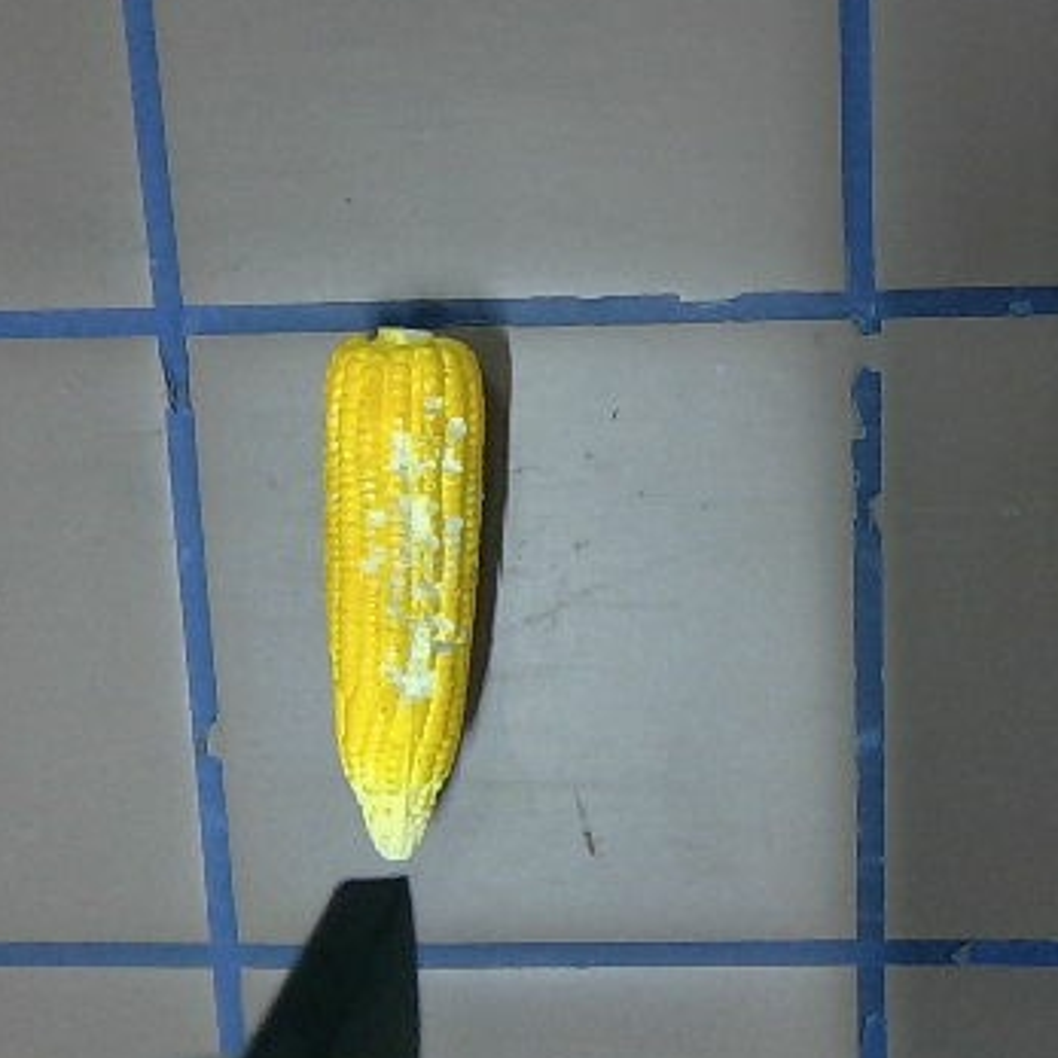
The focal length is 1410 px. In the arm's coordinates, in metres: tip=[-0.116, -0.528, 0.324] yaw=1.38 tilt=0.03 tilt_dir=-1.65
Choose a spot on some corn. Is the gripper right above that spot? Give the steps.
Corn: at (400, 394)
Going straight down, the gripper lands at: (795, 452)
Error right in the image ≈ -0.125 m
Error up in the image ≈ 0.027 m
Image right, in the arm's axes = (cos(yaw), sin(yaw)) = (cos(1.38), sin(1.38)) = (0.190, 0.982)
Image up, in the arm's axes = (-sin(yaw), cos(yaw)) = (-0.982, 0.190)
Move = error right * image right + error up * image up = -0.125 * (0.190, 0.982) + 0.027 * (-0.982, 0.190) = (-0.050, -0.118) m
Goal = tip + move = (-0.116, -0.528) + (-0.050, -0.118) = (-0.166, -0.646) m
Length of the move = sqrt((-0.050)^2 + (-0.118)^2) = 0.128 m
Lined up (within 0.02 m)? 0.128 >= 0.02, so no
